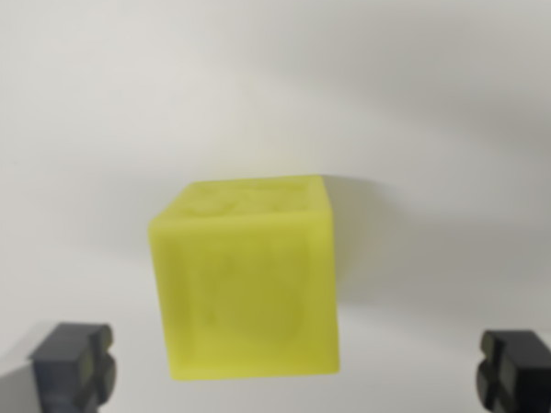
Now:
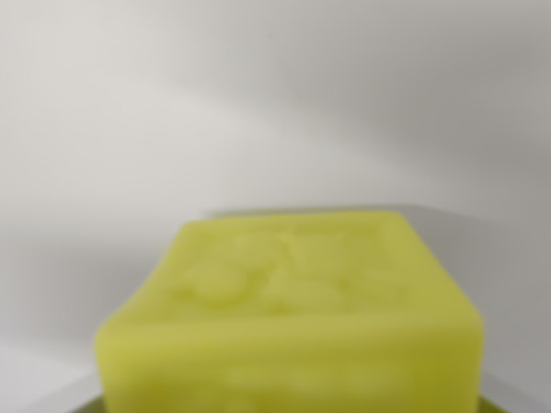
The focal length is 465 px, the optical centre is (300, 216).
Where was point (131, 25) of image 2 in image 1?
[146, 60]
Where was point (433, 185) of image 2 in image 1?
[346, 158]
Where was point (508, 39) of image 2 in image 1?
[385, 63]
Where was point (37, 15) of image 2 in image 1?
[86, 55]
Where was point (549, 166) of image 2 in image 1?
[420, 144]
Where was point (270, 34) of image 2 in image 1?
[234, 64]
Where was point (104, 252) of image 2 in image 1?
[130, 209]
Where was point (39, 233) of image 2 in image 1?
[87, 197]
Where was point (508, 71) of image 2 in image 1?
[387, 83]
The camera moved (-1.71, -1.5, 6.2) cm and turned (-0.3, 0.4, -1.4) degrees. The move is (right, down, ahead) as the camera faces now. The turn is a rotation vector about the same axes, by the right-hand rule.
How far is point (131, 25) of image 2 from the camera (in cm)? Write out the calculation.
In image 1: (146, 60)
Lens distortion: small
Without the rotation = (146, 60) rotated by (0.3, -0.4, 1.4) degrees = (146, 53)
Shift in y = 53 - 25 = 28 px
Pixels from centre = 53 - 216 = -163 px
Depth = (focal length * move down - pixels from centre * move ahead) / shift = (465 * (-1.5) - (-163) * 6.2) / 28 = (-697.5 - (-1010.6)) / 28 = 313.1 / 28 = 11.2 cm
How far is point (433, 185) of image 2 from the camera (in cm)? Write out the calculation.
In image 1: (346, 158)
Lens distortion: small
Without the rotation = (346, 158) rotated by (0.3, -0.4, 1.4) degrees = (344, 157)
Shift in x = 344 - 433 = -89 px
Pixels from centre = 344 - 300 = 44 px
Depth = (focal length * move right - pixels from centre * move ahead) / shift = (465 * (-1.71) - 44 * 6.2) / (-89) = (-795.15 - 272.8) / (-89) = -1067.95 / (-89) = 12.0 cm
